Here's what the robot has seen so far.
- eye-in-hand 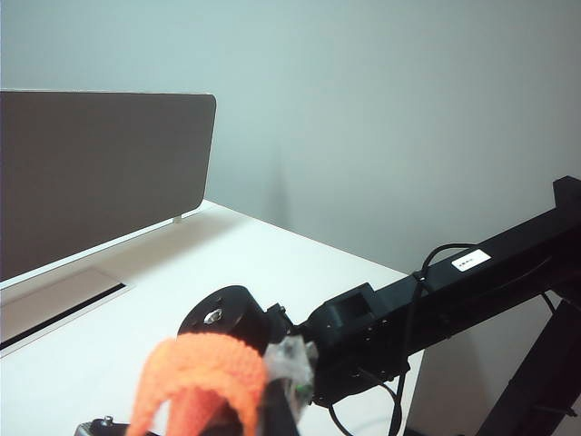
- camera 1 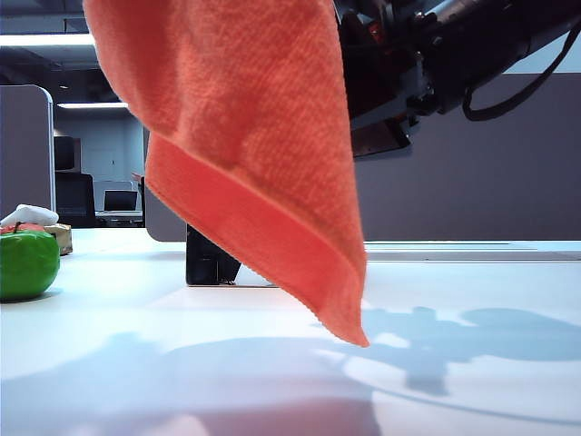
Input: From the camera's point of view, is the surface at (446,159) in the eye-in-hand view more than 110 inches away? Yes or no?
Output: No.
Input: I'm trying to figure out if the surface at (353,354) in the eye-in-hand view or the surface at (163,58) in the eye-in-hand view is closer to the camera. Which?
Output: Closer: the surface at (353,354) in the eye-in-hand view
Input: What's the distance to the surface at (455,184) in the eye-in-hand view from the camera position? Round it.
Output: About 47 inches from the camera.
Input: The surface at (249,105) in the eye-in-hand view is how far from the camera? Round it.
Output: About 54 inches from the camera.
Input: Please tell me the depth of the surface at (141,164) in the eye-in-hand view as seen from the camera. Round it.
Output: Depth: 36 inches.
